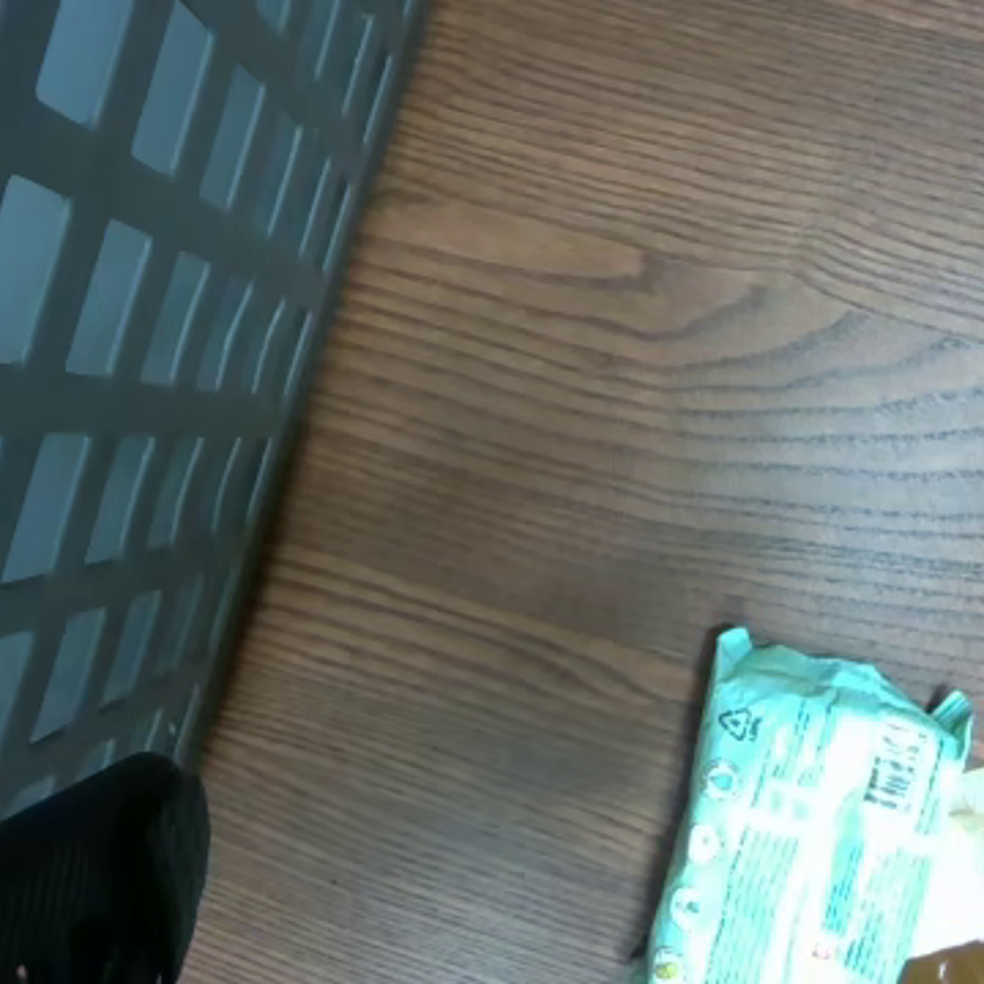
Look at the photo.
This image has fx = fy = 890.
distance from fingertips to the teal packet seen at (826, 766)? 17.9cm.
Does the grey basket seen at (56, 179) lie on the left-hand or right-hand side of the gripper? Left.
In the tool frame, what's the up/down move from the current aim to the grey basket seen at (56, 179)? 5.7cm up.
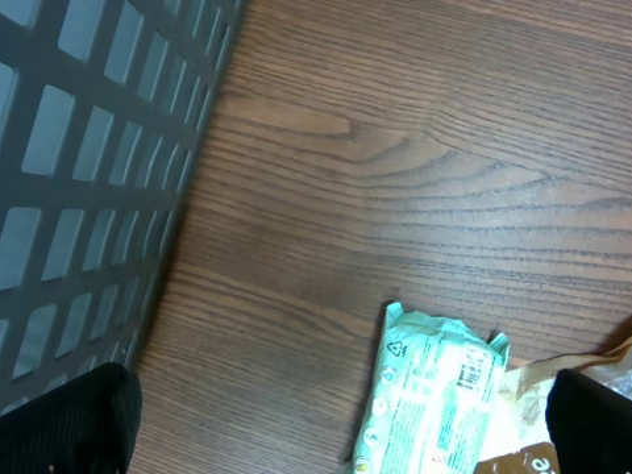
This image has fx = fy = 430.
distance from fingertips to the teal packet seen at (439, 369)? 17.9cm.
